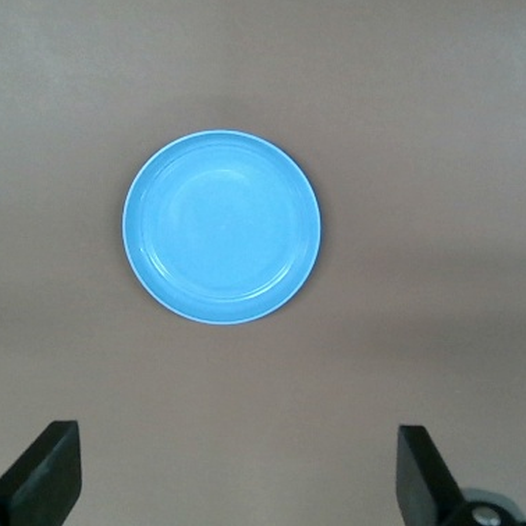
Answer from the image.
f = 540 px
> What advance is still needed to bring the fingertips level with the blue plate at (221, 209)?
15.8 inches
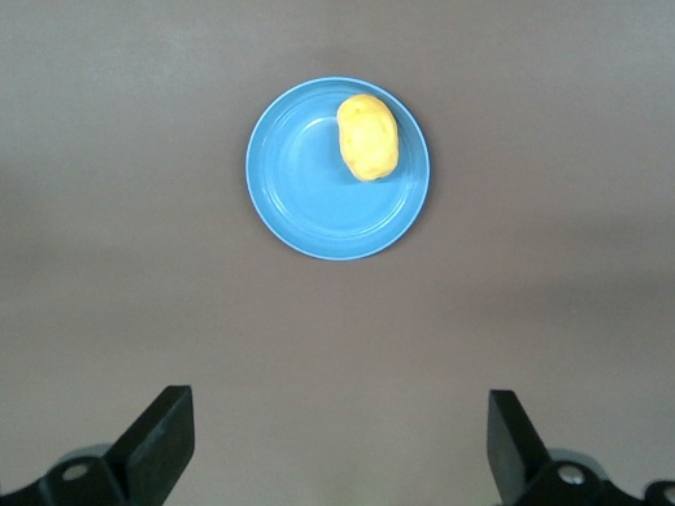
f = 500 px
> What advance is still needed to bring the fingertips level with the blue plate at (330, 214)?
16.3 inches
